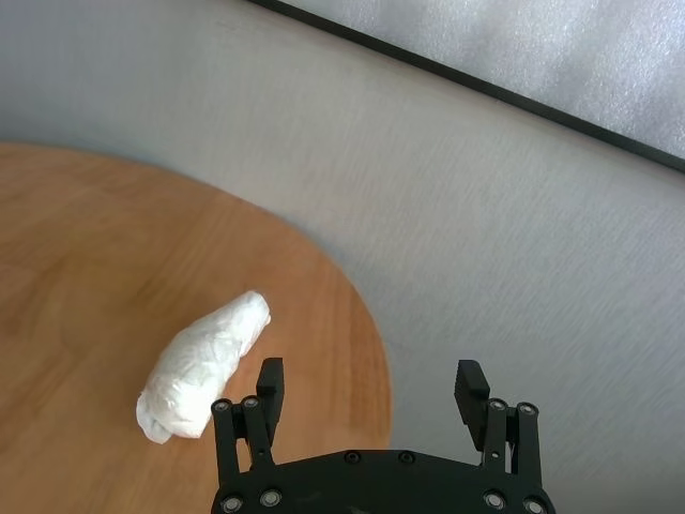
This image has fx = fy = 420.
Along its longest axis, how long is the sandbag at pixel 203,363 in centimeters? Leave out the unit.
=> 12.0
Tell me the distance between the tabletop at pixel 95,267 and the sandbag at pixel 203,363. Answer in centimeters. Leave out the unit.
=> 18.3
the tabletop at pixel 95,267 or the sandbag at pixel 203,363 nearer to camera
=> sandbag
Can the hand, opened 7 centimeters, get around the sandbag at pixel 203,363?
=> Yes.
